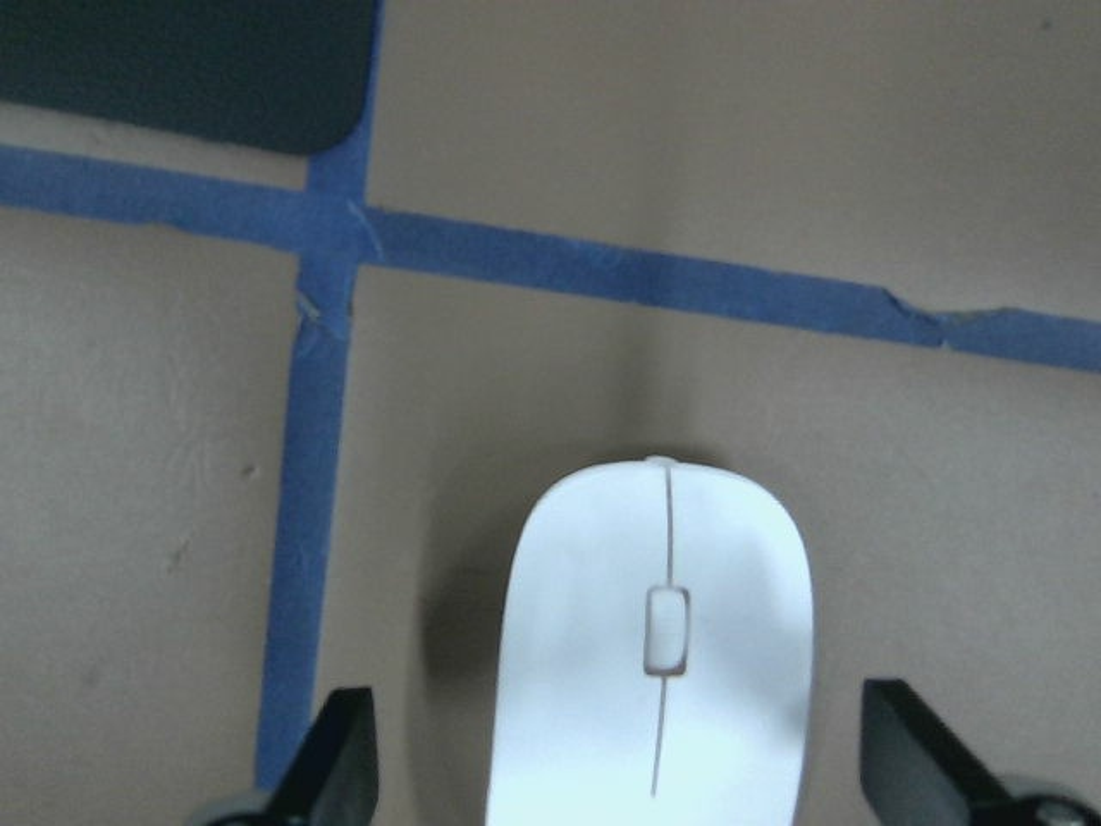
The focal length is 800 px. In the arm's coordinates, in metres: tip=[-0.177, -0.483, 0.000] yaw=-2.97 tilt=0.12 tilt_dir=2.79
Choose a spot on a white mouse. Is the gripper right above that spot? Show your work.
White mouse: at (651, 654)
Where the gripper would land: (612, 701)
Error right in the picture ≈ 0.004 m
Error up in the picture ≈ 0.019 m
Picture right, in the arm's axes = (cos(yaw), sin(yaw)) = (cos(-2.97), sin(-2.97)) = (-0.985, -0.171)
Picture up, in the arm's axes = (-sin(yaw), cos(yaw)) = (0.171, -0.985)
Move = error right × picture right + error up × picture up = 0.004 × (-0.985, -0.171) + 0.019 × (0.171, -0.985) = (-0.001, -0.019) m
Goal = tip + move = (-0.177, -0.483) + (-0.001, -0.019) = (-0.178, -0.502) m
Length of the move = √((-0.001)² + (-0.019)²) = 0.019 m
Lined up (within 0.02 m)? 0.019 < 0.02, so yes
